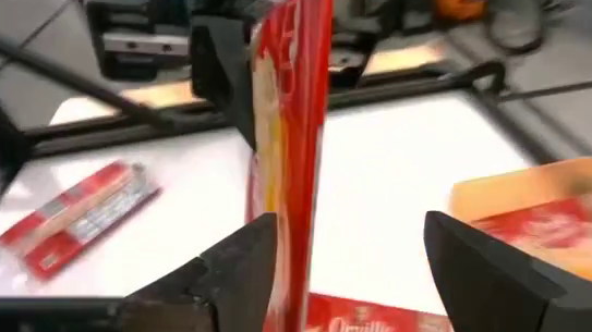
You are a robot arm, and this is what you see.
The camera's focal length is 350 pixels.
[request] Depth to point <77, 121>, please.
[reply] 0.584 m
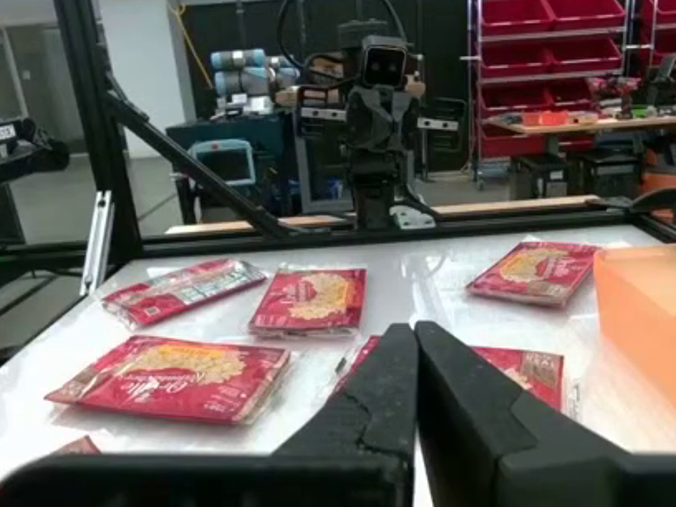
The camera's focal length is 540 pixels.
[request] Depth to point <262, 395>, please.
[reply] 0.402 m
